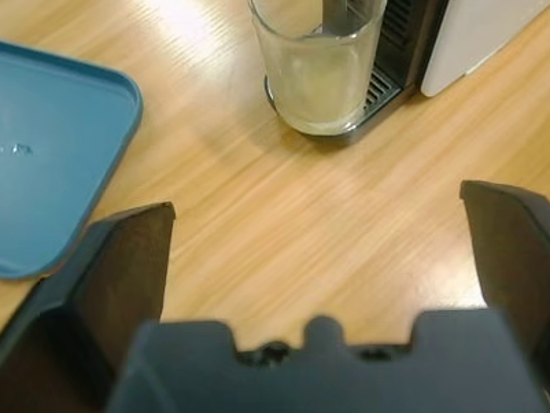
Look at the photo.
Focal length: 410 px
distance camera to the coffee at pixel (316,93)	245 millimeters
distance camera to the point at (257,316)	258 millimeters
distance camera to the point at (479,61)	311 millimeters
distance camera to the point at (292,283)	264 millimeters
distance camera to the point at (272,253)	274 millimeters
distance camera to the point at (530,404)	42 millimeters
